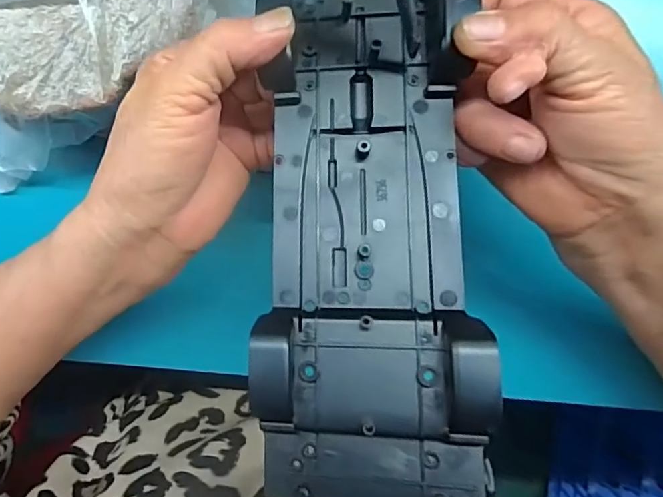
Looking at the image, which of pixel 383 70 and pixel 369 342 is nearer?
pixel 369 342

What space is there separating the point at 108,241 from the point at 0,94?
10.2 cm

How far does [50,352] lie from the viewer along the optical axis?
25.0 cm

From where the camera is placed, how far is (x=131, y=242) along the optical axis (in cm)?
20.7

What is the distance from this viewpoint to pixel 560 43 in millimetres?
194

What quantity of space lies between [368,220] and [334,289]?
29 millimetres

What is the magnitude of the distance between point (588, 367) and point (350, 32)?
0.22m

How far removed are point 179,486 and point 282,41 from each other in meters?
0.22

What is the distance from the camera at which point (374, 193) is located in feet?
0.69

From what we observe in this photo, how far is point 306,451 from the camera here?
0.624 ft

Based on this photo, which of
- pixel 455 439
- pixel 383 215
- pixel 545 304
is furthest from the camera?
pixel 545 304

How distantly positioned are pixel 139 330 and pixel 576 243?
0.714ft

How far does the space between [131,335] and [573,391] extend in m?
0.25

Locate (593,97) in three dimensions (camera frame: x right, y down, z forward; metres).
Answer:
(0.086, -0.052, 0.202)

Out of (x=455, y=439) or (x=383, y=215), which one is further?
(x=383, y=215)

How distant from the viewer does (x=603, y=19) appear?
0.22m

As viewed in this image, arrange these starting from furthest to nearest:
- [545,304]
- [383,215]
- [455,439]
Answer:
1. [545,304]
2. [383,215]
3. [455,439]

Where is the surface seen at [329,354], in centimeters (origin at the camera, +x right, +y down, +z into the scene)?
(-0.2, 3.9, 19.6)

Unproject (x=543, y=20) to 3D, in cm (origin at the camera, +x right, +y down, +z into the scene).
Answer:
(6.7, -7.6, 19.2)

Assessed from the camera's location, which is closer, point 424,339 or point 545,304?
point 424,339

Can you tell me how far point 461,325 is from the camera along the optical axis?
195 millimetres

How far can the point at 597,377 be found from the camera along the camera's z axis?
0.32m

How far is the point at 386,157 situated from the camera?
0.696 ft
